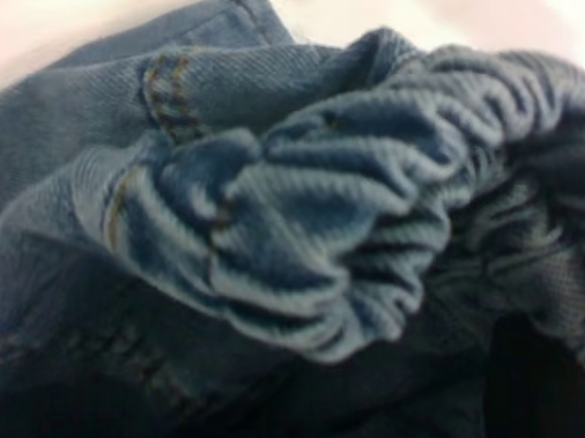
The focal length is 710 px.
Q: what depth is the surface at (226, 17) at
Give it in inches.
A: It's 13.1 inches away.
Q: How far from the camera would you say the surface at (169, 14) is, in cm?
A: Close to 32.8 centimeters.
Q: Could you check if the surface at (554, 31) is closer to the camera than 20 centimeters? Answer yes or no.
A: No
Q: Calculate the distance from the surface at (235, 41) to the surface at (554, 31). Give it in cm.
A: Close to 19.5 centimeters.
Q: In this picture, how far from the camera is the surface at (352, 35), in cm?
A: The surface at (352, 35) sits about 36.3 centimeters away.
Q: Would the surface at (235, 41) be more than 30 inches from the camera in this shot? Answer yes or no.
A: No
